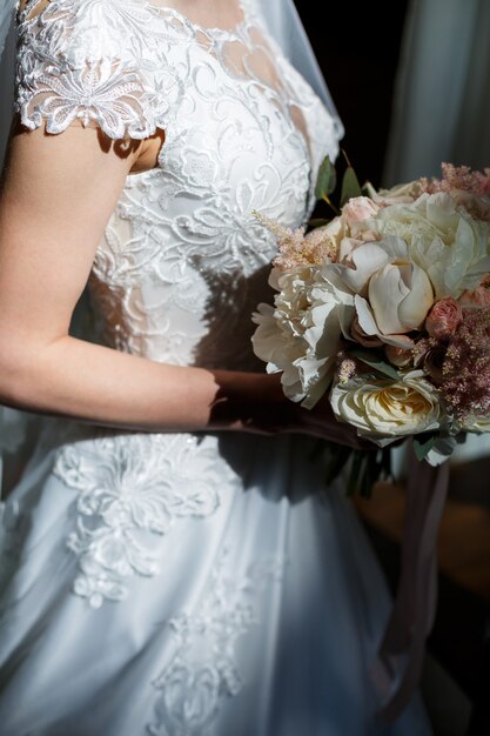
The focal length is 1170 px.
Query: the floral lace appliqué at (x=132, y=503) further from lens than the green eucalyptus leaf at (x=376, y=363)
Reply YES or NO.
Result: YES
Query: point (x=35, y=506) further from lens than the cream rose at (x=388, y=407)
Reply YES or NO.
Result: YES
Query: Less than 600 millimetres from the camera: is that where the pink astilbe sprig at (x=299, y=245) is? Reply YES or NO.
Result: NO
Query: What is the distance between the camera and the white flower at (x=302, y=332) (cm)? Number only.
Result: 94.4
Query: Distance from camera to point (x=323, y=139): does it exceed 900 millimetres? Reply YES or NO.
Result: YES
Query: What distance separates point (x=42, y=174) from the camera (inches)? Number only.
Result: 36.5
